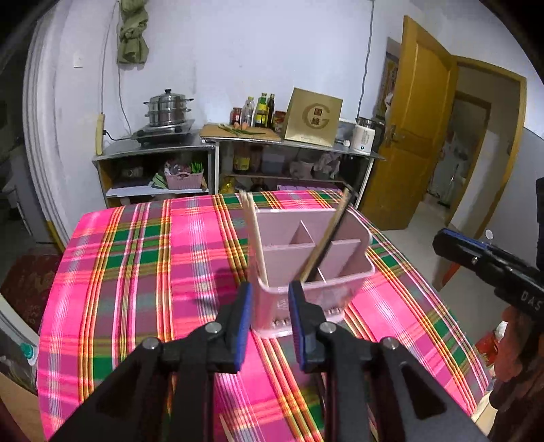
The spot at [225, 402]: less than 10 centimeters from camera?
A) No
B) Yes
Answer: A
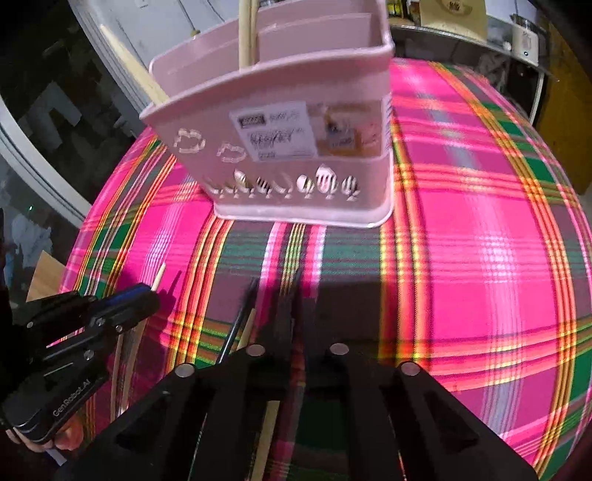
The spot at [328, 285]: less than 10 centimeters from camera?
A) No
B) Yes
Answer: A
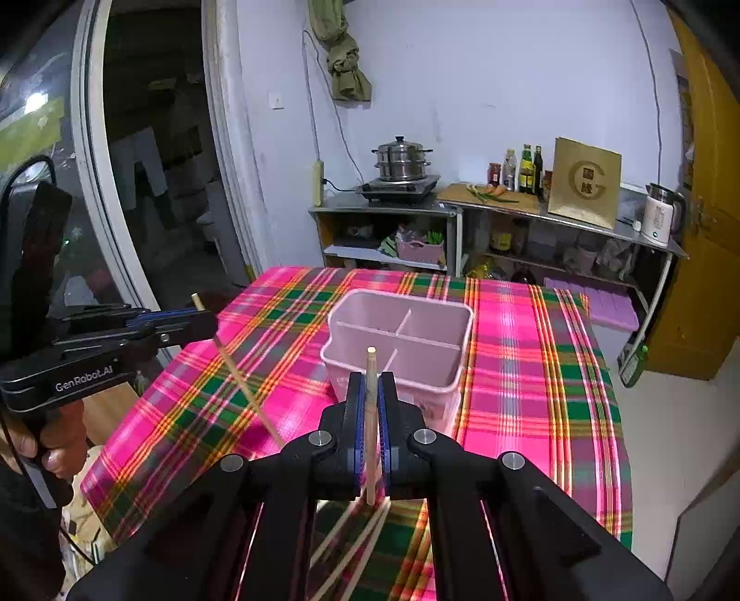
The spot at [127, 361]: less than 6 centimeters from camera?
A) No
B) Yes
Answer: A
